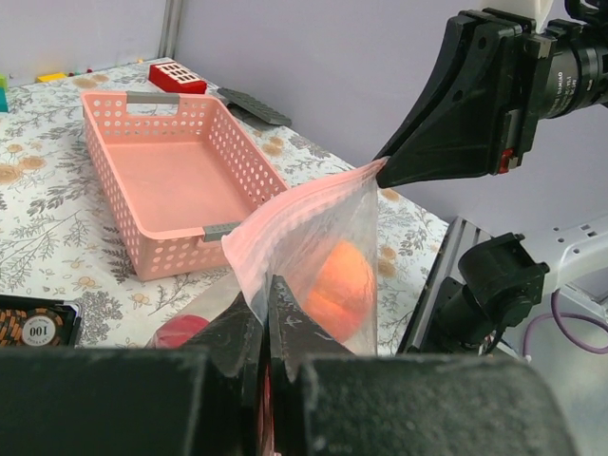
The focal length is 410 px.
### Which of point (x=98, y=215) or point (x=275, y=37) is the shorter distance from the camera? Answer in JSON.
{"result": "point (x=98, y=215)"}

### Which of the two, point (x=421, y=386) or point (x=254, y=56), is further from the camera? Answer in JSON.
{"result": "point (x=254, y=56)"}

### Which object lies further away from the lens, point (x=120, y=101) or point (x=202, y=341)? Answer in JSON.
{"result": "point (x=120, y=101)"}

### Let me know the depth of point (x=448, y=156). In cm, please. Answer in JSON.
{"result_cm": 30.6}

### How much is the distance from point (x=120, y=101) to point (x=98, y=215), in cm? Answer in JSON.
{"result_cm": 18.0}

